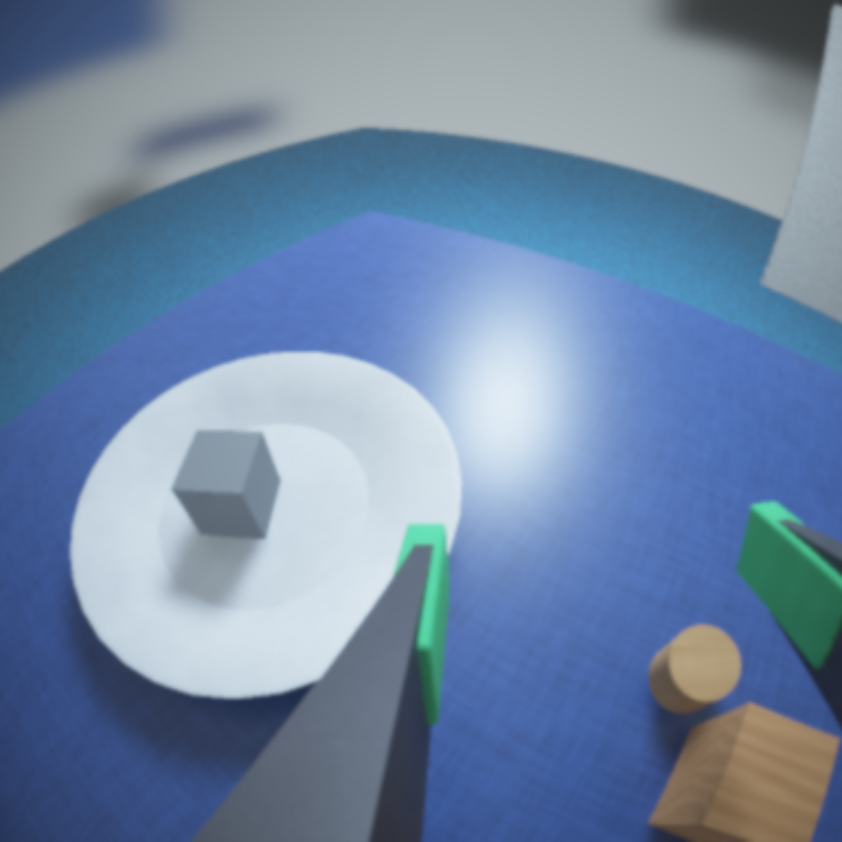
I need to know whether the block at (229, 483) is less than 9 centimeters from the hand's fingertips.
no
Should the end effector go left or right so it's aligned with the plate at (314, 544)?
left
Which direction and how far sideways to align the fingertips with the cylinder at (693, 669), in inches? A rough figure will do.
2 inches right
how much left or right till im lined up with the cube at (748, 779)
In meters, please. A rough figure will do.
0.05 meters right
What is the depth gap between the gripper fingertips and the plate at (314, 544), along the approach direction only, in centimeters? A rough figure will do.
about 7 centimeters
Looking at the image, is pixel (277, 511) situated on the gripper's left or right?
left
